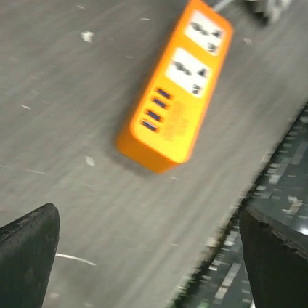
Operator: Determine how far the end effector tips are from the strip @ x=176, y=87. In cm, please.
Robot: 13
